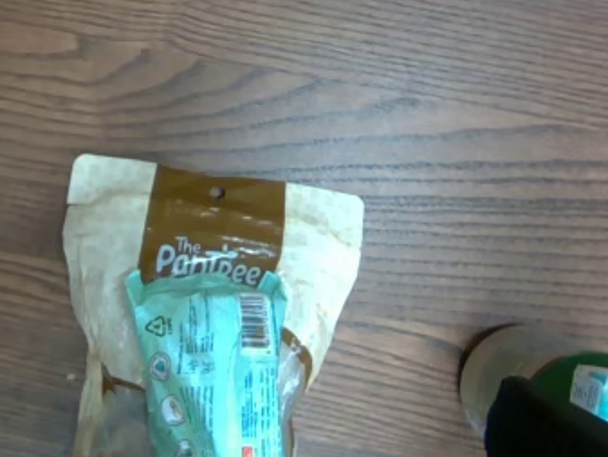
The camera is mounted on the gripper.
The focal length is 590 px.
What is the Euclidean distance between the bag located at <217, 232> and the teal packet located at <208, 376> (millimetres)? 70 mm.
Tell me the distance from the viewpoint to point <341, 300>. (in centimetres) 31.8 cm.
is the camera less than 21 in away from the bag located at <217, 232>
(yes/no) Yes.
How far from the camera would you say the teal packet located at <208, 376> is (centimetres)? 26.3 cm.
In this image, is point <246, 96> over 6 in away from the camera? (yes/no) Yes.
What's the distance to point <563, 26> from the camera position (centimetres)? 33.7 cm.
